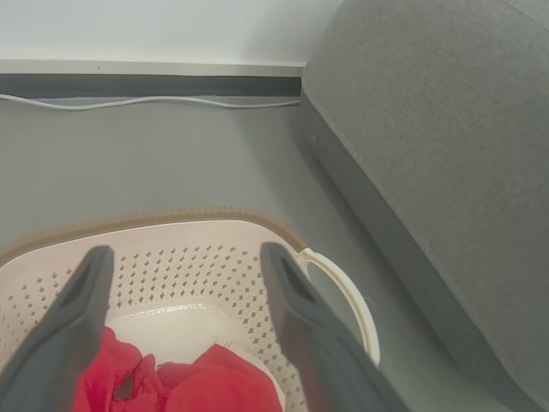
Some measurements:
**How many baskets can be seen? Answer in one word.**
One

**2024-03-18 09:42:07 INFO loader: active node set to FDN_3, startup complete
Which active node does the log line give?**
FDN_3

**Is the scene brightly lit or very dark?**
brightly lit

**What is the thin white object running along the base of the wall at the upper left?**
a white cable

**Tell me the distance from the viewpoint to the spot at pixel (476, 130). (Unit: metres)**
Around 0.413m.

